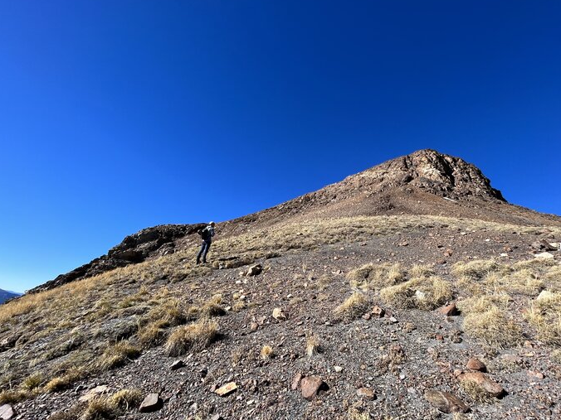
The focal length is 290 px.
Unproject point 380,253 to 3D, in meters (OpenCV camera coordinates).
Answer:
(5.16, 2.25, 14.46)

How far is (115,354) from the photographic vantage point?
23.4ft

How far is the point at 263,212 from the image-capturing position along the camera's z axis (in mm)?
39729

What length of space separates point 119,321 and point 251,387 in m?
6.10

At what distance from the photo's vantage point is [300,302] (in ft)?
30.4

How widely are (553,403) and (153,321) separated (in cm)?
915

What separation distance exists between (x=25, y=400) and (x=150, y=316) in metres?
3.32

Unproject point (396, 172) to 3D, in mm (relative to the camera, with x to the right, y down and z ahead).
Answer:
(18555, -5854, 44800)

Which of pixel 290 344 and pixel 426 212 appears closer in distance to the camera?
pixel 290 344

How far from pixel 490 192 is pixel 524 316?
4402 centimetres

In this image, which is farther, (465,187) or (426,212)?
(465,187)

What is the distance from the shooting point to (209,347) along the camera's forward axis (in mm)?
7117

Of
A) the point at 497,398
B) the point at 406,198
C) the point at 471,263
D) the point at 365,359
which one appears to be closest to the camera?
the point at 497,398

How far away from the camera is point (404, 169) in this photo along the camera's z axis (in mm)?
46347

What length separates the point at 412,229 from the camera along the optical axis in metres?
19.6

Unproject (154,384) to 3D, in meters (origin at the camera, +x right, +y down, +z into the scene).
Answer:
(-2.46, 3.48, 5.89)

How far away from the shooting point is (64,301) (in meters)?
13.7

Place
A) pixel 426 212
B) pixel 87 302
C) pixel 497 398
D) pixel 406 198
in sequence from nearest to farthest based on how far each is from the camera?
pixel 497 398 → pixel 87 302 → pixel 426 212 → pixel 406 198

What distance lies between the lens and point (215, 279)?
1325cm

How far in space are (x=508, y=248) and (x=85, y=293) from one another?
19.4m

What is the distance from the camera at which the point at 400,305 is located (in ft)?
25.7

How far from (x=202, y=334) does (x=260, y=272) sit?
19.7ft

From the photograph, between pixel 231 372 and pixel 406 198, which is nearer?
pixel 231 372
